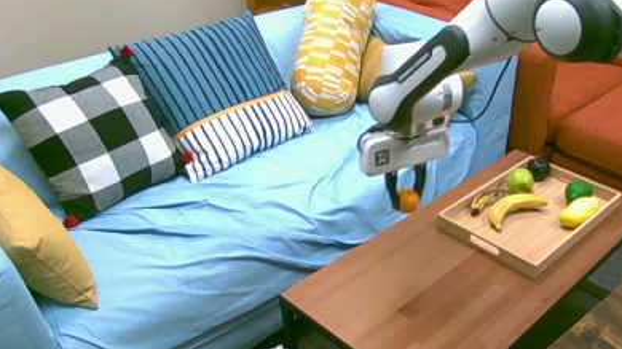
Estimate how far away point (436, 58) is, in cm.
97.2
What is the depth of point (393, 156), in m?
1.258
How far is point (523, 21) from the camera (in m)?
0.892
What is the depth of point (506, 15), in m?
0.899
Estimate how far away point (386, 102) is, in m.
1.069
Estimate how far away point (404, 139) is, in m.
1.244
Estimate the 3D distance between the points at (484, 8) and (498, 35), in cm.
4.4
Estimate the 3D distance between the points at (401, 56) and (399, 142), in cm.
17.5
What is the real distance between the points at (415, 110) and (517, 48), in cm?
21.5
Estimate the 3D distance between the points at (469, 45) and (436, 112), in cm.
19.5
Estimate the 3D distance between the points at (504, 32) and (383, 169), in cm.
43.0
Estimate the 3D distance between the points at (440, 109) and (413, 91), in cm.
10.9
